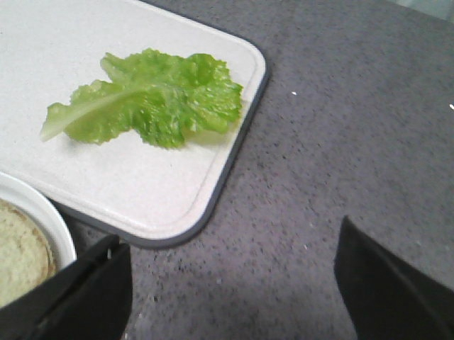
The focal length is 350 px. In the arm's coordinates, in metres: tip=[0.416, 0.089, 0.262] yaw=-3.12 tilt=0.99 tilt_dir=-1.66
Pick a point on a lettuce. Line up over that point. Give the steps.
Lettuce: pixel (163, 95)
Spot straight below the gripper: (201, 334)
Error right in the image ≈ -0.040 m
Error up in the image ≈ 0.176 m
Image right, in the arm's axes = (cos(yaw), sin(yaw)) = (cos(-3.12), sin(-3.12)) = (-1.000, -0.022)
Image up, in the arm's axes = (-sin(yaw), cos(yaw)) = (0.022, -1.000)
Move = error right × image right + error up × image up = -0.040 × (-1.000, -0.022) + 0.176 × (0.022, -1.000) = (0.044, -0.175) m
Target = tip + move = (0.416, 0.089) + (0.044, -0.175) = (0.460, -0.086) m
Distance to move = √(0.044² + (-0.175)²) = 0.180 m
Lined up already (within 0.02 m)? 0.180 ≥ 0.02, so no
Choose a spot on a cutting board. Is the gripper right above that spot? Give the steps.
Cutting board: pixel (152, 195)
Spot straight below the gripper: (201, 334)
Error right in the image ≈ -0.042 m
Error up in the image ≈ 0.094 m
Image right, in the arm's axes = (cos(yaw), sin(yaw)) = (cos(-3.12), sin(-3.12)) = (-1.000, -0.022)
Image up, in the arm's axes = (-sin(yaw), cos(yaw)) = (0.022, -1.000)
Move = error right × image right + error up × image up = -0.042 × (-1.000, -0.022) + 0.094 × (0.022, -1.000) = (0.044, -0.093) m
Target = tip + move = (0.416, 0.089) + (0.044, -0.093) = (0.460, -0.004) m
Distance to move = √(0.044² + (-0.093)²) = 0.103 m
Lined up (within 0.02 m)? 0.103 ≥ 0.02, so no
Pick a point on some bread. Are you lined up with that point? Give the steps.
Bread: pixel (27, 262)
Spot straight below the gripper: (201, 334)
Error right in the image ≈ -0.108 m
Error up in the image ≈ 0.033 m
Image right, in the arm's axes = (cos(yaw), sin(yaw)) = (cos(-3.12), sin(-3.12)) = (-1.000, -0.022)
Image up, in the arm's axes = (-sin(yaw), cos(yaw)) = (0.022, -1.000)
Move = error right × image right + error up × image up = -0.108 × (-1.000, -0.022) + 0.033 × (0.022, -1.000) = (0.109, -0.031) m
Target = tip + move = (0.416, 0.089) + (0.109, -0.031) = (0.525, 0.058) m
Distance to move = √(0.109² + (-0.031)²) = 0.113 m
Lined up (within 0.02 m)? 0.113 ≥ 0.02, so no
